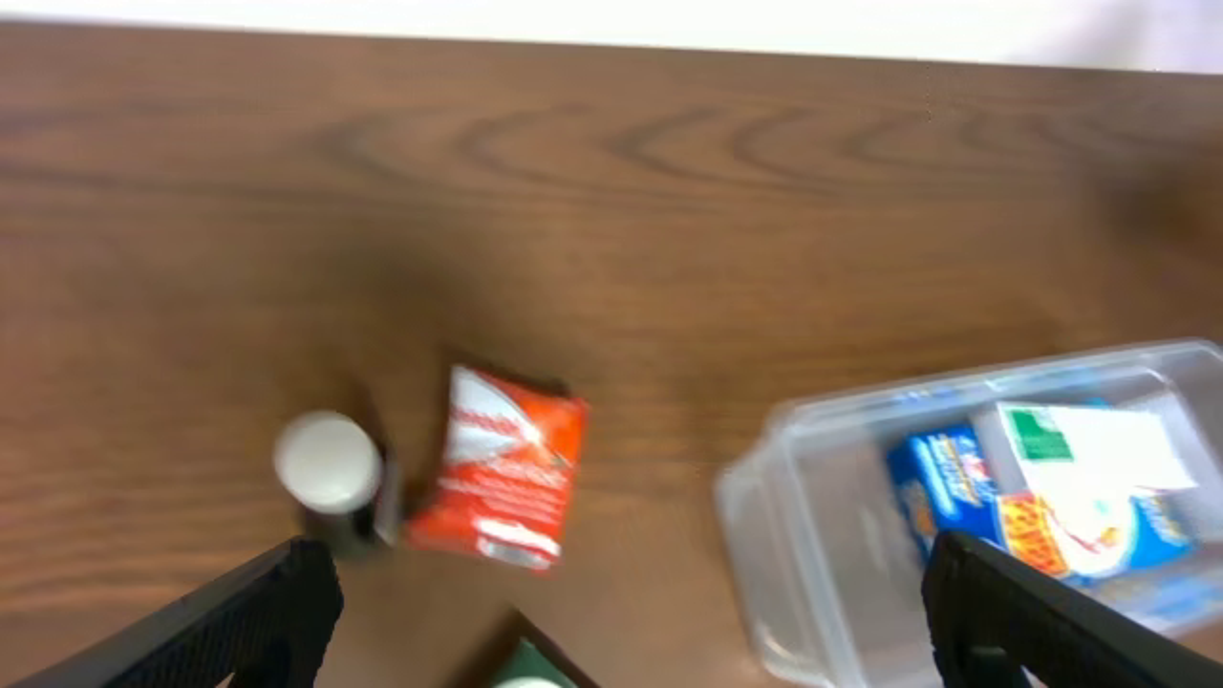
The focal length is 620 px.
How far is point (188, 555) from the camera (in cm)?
28.3
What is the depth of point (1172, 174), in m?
0.604
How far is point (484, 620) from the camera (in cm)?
30.1
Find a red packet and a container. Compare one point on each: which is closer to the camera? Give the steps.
Red packet: pixel (493, 515), depth ~ 28.7 cm
Container: pixel (809, 557), depth ~ 25.2 cm
Compare the depths: 25.2 < 28.7
Closer: container
